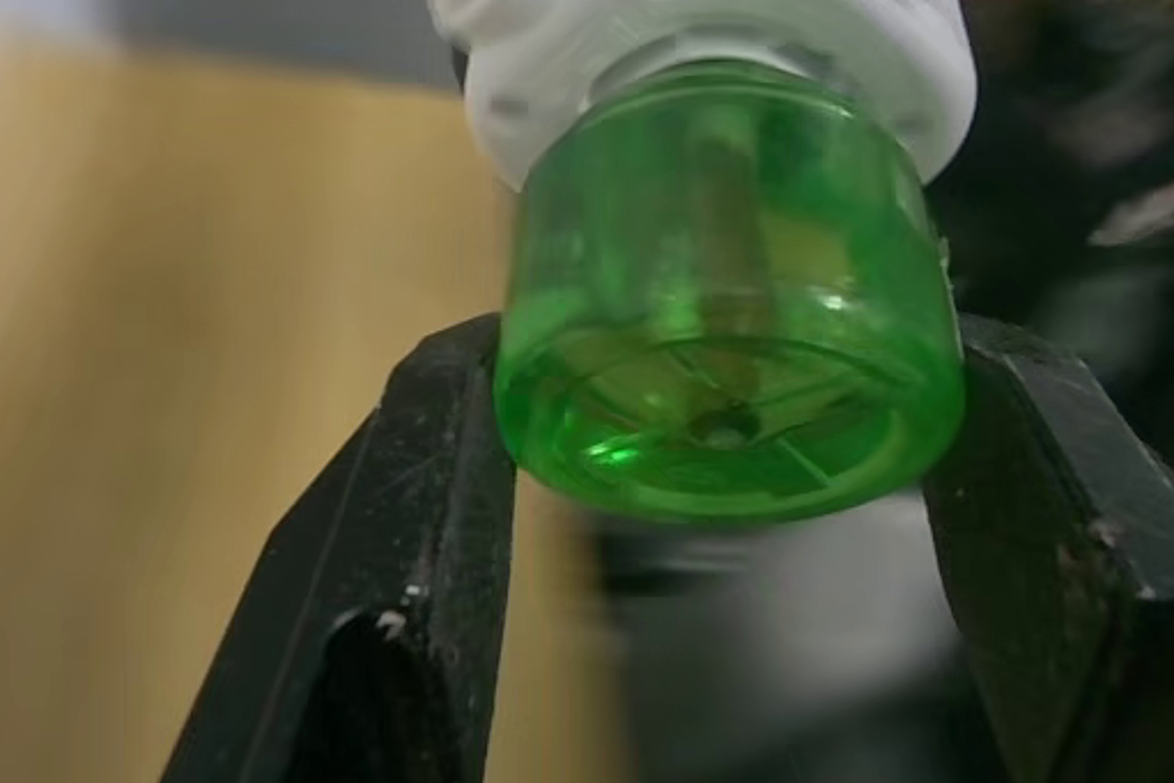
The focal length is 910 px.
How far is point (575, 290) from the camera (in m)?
0.073
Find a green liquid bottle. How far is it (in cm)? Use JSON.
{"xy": [734, 340], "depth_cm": 6.8}
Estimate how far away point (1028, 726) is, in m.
0.067
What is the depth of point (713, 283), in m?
0.068
